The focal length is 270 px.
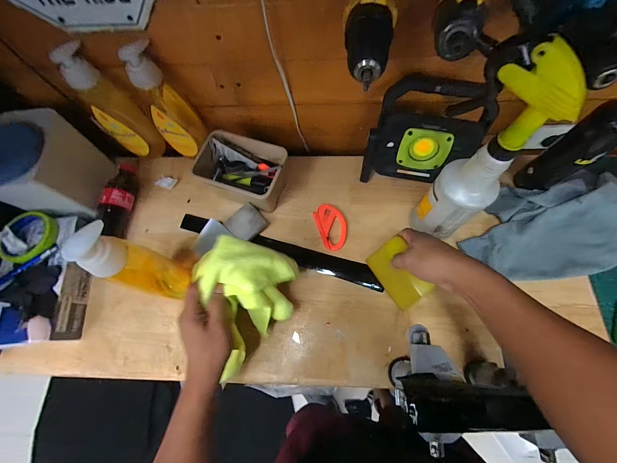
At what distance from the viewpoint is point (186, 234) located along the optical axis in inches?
21.51

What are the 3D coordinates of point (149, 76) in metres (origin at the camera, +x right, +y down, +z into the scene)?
(-0.259, -0.252, 0.440)

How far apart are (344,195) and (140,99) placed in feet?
1.371

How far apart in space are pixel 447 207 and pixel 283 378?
38.2 cm

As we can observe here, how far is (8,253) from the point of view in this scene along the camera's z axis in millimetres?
477

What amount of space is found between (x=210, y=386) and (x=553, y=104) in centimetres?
48.1

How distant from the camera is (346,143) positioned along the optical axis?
2.098 ft

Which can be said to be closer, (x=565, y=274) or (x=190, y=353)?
(x=190, y=353)

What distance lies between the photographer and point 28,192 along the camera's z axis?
474mm

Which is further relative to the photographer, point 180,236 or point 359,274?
point 359,274

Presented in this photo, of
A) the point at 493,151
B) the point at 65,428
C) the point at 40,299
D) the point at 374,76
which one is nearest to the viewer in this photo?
the point at 374,76

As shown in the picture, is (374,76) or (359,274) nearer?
(374,76)

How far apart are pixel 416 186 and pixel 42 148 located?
2.250 ft

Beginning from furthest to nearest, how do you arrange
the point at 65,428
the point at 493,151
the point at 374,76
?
the point at 65,428 → the point at 493,151 → the point at 374,76

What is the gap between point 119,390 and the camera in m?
1.308

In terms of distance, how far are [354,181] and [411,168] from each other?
0.119 m

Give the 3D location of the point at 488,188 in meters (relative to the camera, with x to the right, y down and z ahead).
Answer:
(0.242, -0.058, 0.364)

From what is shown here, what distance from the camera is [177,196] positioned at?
576mm

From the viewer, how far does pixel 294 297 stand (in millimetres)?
497

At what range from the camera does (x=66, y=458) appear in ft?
4.035

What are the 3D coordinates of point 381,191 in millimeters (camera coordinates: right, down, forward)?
(153, -84, 566)

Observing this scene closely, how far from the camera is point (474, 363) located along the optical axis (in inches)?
17.56

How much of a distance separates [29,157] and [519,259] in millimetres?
874
